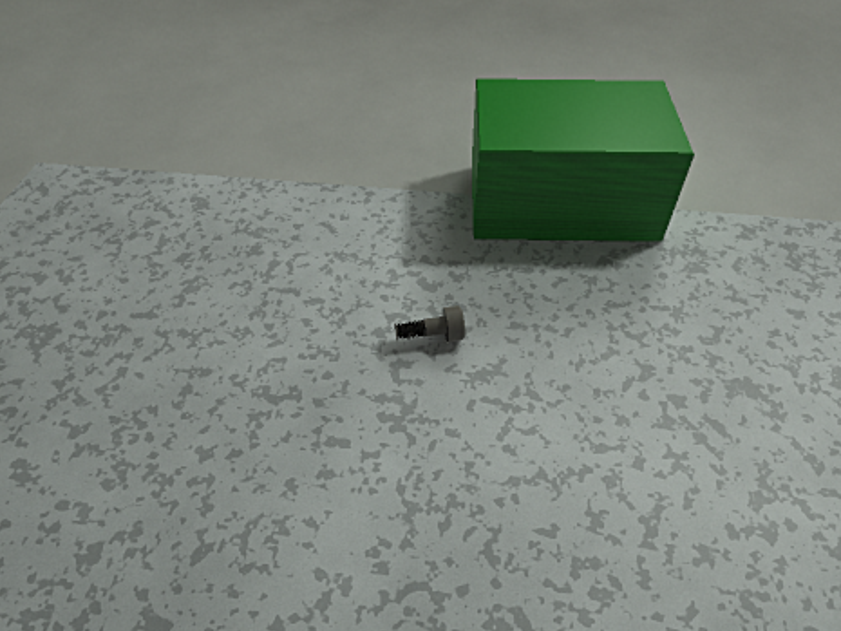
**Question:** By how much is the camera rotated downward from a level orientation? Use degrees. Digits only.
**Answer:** 47

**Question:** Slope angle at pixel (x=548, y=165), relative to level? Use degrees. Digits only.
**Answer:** 90

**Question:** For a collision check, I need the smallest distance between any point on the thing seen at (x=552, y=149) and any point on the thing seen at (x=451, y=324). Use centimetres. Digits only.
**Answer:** 5.7

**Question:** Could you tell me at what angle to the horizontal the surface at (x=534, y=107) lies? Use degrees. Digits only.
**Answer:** 0

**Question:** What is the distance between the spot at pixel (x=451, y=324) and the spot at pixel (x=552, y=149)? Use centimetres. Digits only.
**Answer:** 9.2

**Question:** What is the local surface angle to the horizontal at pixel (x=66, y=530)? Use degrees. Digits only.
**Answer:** 0

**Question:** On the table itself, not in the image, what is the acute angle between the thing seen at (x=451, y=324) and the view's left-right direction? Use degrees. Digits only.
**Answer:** 10

